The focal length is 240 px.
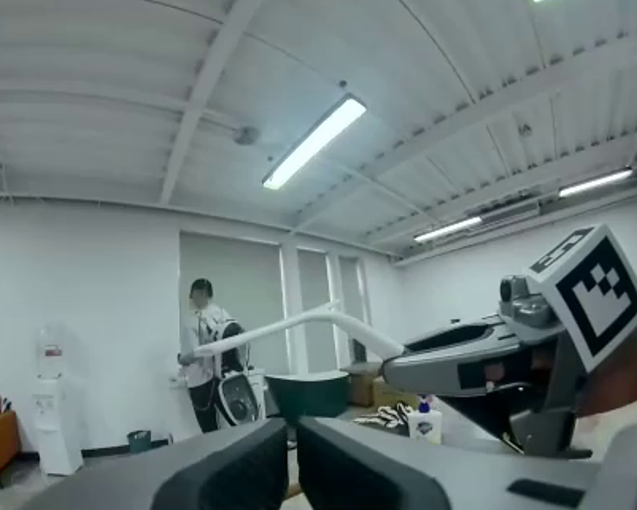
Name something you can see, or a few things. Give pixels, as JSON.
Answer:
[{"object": "squeegee", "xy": [308, 318]}]

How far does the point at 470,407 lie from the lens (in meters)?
0.152

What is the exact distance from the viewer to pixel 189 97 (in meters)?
1.391

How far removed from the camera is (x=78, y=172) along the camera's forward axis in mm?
1690

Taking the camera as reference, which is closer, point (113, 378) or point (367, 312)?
point (113, 378)

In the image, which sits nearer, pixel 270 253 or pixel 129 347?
pixel 129 347

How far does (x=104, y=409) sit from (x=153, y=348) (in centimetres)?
79.6

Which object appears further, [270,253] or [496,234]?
[496,234]

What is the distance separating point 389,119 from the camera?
6.624 feet

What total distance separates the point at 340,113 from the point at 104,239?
2518 millimetres

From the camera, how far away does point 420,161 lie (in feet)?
8.565

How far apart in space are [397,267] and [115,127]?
542.5 cm

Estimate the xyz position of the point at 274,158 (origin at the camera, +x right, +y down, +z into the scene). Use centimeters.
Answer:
(-42.2, -97.5, 232.0)

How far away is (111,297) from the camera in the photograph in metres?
1.841

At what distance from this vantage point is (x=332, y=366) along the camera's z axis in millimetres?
3579

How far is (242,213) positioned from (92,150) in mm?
1791

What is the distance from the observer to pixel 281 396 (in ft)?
7.936

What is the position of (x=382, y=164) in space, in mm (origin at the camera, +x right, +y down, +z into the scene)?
(675, -961, 2508)
